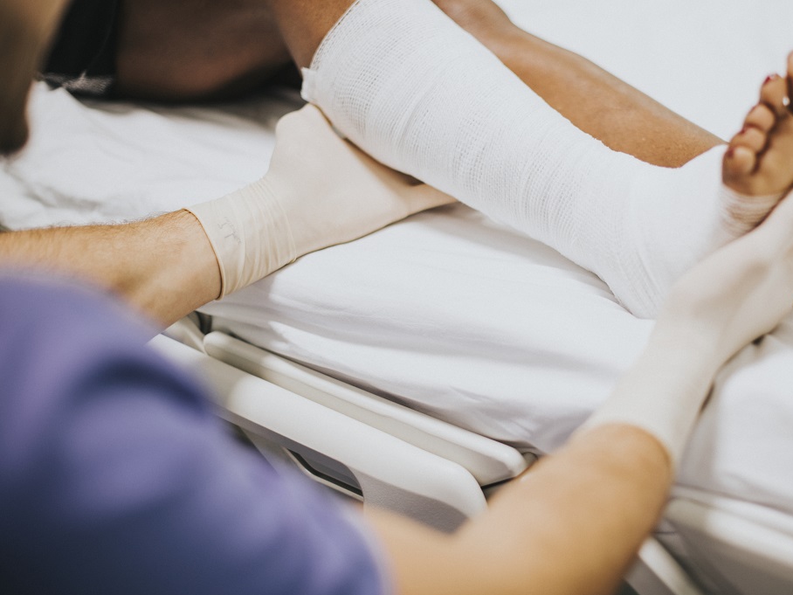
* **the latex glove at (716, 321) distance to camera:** 59.1 centimetres
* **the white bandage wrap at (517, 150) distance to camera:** 68.5 centimetres
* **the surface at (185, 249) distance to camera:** 69.9 centimetres
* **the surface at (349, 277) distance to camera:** 71.8 centimetres
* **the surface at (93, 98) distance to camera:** 97.8 centimetres
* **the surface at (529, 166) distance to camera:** 68.4 centimetres
